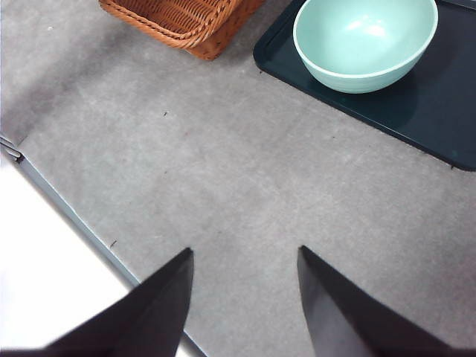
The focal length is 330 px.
| approach-axis distance from the jaw tips to the bowl at (364, 41) | 0.273 meters |
| required lateral move for the bowl at (364, 41) | right |
| fingers-to-bowl at (364, 41) vertical offset, tool frame | 0.077 meters up |
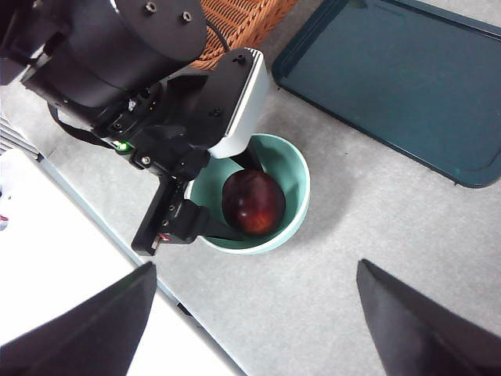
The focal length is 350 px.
| approach-axis distance from the jaw tips to the bowl at (295, 182) | 0.221 meters |
| required lateral move for the bowl at (295, 182) | right |
